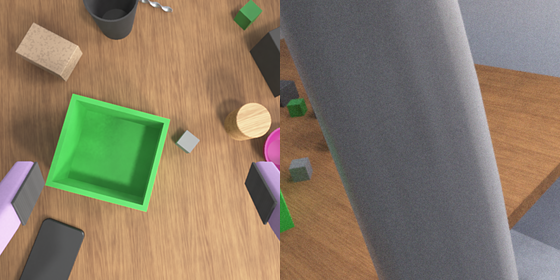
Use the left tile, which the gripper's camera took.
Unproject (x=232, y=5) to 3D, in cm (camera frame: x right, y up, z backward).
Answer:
(18.3, 26.6, -45.4)

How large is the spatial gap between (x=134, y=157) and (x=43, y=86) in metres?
0.216

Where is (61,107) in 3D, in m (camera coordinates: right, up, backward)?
(-0.145, 0.061, -0.439)

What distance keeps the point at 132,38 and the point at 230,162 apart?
300mm

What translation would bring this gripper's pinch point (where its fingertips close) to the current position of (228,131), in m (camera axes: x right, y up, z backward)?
(0.158, 0.033, -0.302)

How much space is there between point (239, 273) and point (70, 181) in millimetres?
338

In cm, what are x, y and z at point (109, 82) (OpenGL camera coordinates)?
(-5.8, 10.9, -44.3)

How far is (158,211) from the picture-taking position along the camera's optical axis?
16.53 inches

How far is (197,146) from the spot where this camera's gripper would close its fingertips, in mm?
328

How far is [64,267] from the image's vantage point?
40.5 cm

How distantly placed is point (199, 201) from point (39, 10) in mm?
471

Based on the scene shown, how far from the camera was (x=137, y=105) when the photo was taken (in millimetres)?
438

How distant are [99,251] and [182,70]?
1.196ft

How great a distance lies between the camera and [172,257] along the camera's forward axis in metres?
0.412

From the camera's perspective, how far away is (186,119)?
0.434 meters

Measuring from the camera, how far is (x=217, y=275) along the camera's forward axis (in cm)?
40.8

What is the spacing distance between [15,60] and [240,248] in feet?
1.772

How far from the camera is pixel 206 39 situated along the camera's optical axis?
448mm

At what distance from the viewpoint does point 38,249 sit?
16.09 inches

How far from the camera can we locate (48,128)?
1.430ft
